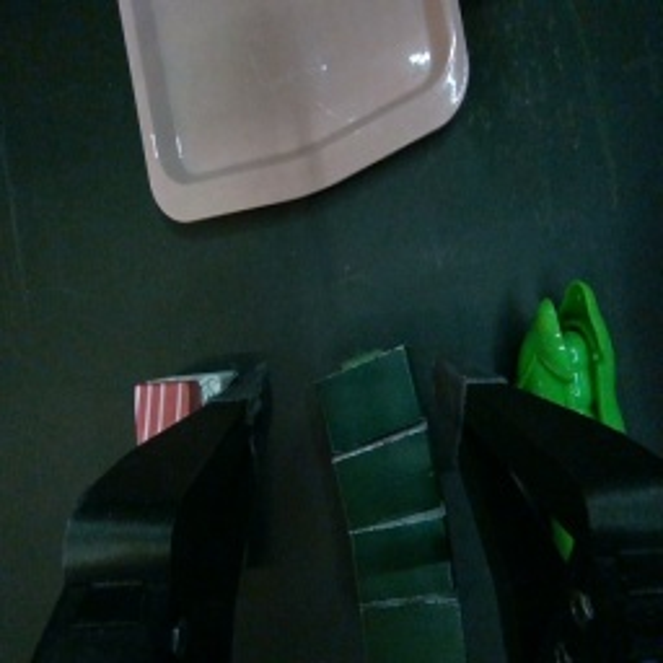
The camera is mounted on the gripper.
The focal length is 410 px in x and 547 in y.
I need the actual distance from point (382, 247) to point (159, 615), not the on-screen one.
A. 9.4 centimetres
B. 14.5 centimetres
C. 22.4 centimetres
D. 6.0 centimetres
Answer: B. 14.5 centimetres
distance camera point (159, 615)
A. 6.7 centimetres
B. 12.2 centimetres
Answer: A. 6.7 centimetres
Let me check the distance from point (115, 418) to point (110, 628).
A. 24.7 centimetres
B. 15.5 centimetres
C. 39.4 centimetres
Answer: B. 15.5 centimetres
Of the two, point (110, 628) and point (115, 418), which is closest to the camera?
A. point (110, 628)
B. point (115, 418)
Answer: A. point (110, 628)
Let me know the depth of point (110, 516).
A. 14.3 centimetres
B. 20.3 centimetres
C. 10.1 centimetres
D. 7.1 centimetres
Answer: D. 7.1 centimetres
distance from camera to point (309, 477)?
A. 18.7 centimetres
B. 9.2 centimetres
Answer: A. 18.7 centimetres
